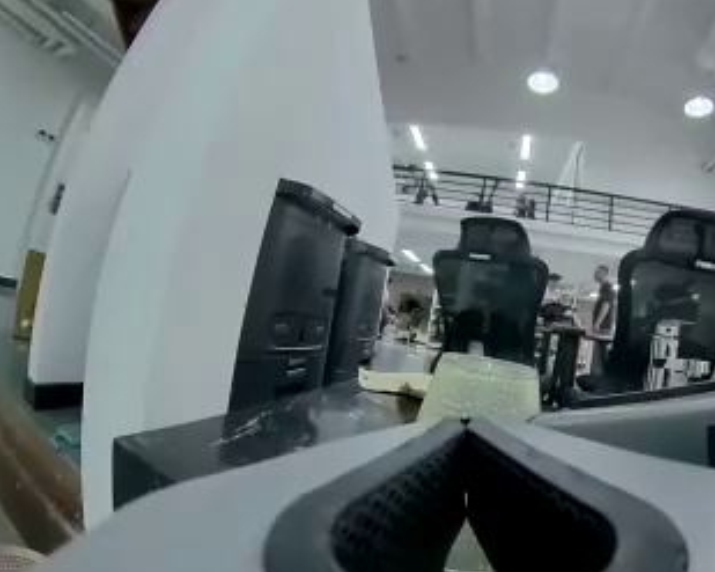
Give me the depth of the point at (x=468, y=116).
5.78 meters
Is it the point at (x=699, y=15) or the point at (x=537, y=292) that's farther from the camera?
the point at (x=699, y=15)
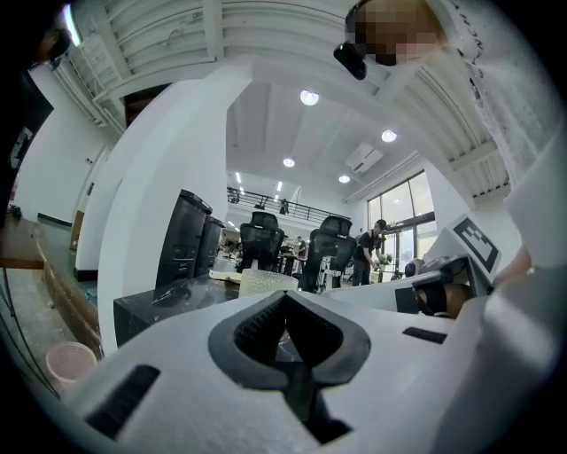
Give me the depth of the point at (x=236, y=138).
5.31 meters
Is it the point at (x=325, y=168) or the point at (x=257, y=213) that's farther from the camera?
the point at (x=325, y=168)
